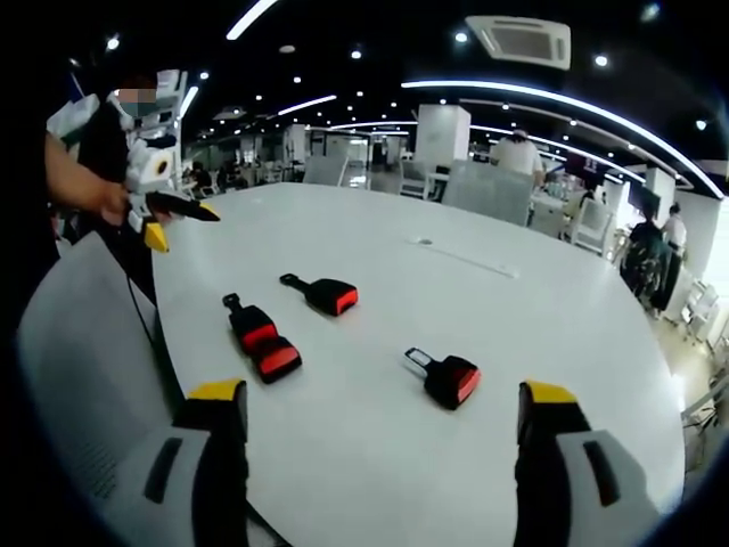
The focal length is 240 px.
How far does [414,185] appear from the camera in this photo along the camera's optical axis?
10.302 feet

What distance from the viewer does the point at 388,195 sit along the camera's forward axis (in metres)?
1.29

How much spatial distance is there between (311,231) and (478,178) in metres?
0.92

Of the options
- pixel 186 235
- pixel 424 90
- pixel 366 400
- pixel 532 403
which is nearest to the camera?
pixel 532 403

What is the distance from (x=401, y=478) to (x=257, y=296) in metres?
0.34

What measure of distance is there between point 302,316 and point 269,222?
0.53m

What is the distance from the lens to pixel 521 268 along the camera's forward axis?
53.6 cm

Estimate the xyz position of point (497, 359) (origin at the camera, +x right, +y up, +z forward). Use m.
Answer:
(0.162, -0.105, 0.272)

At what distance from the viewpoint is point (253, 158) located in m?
5.59

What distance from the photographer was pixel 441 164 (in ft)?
14.91

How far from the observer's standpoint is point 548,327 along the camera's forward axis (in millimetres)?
328

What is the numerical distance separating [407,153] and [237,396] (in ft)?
20.42

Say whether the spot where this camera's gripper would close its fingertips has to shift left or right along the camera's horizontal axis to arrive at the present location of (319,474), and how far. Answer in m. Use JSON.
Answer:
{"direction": "left", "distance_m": 0.048}

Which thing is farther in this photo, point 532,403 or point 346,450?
point 346,450

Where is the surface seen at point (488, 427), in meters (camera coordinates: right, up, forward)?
(0.116, -0.150, 0.188)

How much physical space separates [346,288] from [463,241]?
1.543ft

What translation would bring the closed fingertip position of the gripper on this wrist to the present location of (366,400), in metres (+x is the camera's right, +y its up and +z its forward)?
(-0.011, -0.061, 0.096)

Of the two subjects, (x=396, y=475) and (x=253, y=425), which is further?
(x=253, y=425)

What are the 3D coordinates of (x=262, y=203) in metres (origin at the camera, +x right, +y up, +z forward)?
(-0.532, 0.363, 1.031)

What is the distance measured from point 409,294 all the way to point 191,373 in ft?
1.15

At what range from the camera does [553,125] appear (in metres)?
3.62

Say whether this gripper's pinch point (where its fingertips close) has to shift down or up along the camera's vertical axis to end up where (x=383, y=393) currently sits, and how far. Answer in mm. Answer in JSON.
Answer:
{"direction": "down", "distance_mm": 58}

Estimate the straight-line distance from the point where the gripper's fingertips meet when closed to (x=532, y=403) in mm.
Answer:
82

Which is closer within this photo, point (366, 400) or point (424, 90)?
point (366, 400)

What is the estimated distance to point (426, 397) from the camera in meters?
0.23

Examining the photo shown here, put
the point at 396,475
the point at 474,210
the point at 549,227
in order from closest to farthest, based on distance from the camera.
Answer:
the point at 396,475
the point at 474,210
the point at 549,227

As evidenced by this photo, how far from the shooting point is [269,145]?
5862 mm
